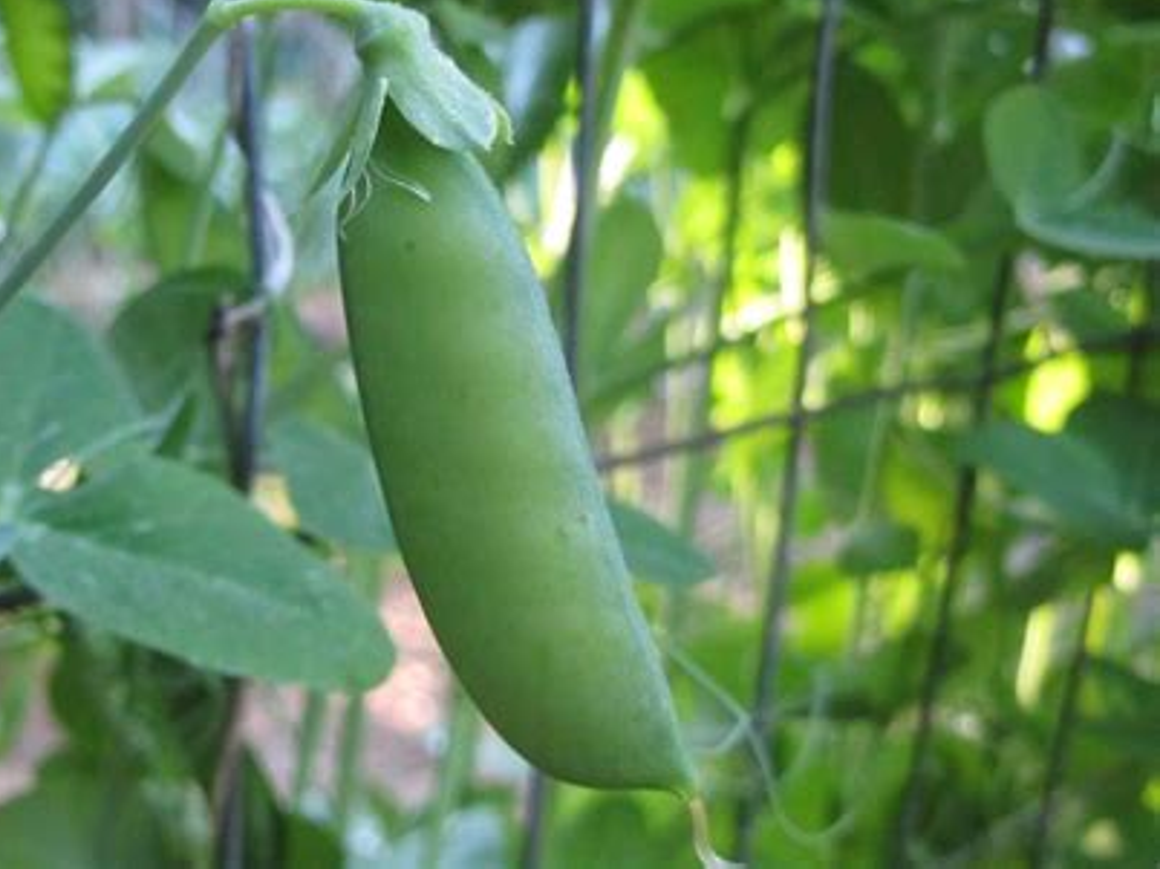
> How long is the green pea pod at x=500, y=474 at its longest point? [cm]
6.8
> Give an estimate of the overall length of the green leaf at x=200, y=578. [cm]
4.6
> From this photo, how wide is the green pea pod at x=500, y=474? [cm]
2.0
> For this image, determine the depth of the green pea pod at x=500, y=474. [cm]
24.7
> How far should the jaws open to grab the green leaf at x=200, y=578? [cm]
2.1
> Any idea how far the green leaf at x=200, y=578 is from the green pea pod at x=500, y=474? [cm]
6.6
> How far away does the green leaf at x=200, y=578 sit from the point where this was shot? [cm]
30.2
